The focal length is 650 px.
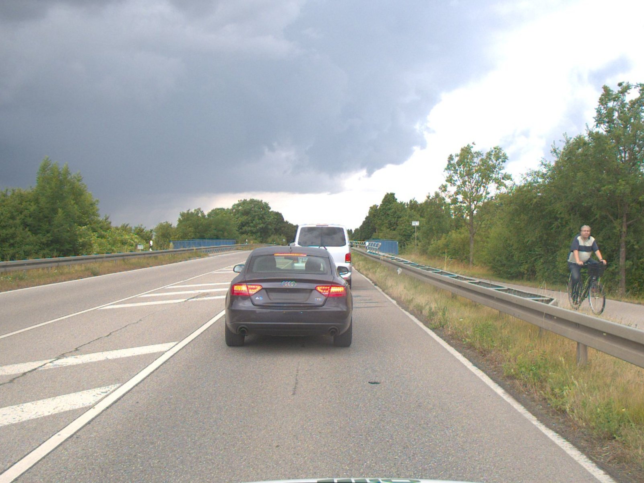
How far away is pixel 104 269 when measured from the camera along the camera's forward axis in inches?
1078

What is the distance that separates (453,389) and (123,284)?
16960 millimetres

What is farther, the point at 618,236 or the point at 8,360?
the point at 618,236

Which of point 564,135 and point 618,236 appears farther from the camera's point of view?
point 564,135

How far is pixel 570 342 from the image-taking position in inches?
309

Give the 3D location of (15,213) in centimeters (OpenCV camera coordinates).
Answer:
(-1449, -127, 3097)

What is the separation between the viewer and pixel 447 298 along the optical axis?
47.3ft

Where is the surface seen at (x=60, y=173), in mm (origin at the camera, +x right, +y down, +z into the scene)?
(-13126, -3280, 32923)

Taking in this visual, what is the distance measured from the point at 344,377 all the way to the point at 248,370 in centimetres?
123

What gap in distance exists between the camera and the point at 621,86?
18311 mm

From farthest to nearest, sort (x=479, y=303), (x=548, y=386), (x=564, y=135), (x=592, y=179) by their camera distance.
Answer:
(x=564, y=135)
(x=592, y=179)
(x=479, y=303)
(x=548, y=386)

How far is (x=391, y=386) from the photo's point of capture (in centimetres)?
693

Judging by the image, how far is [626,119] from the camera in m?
18.0

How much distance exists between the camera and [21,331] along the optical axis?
10728 millimetres

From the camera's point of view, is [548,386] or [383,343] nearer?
[548,386]

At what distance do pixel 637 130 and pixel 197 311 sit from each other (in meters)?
12.4

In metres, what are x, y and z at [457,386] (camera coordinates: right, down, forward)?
(1.45, 1.47, 6.89)

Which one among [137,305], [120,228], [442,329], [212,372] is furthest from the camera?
[120,228]

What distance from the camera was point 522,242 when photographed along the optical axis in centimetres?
2584

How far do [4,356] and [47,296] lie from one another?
9.37 m

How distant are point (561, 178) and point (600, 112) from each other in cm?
226

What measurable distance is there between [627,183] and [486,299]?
918cm

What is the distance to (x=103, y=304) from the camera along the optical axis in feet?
49.9
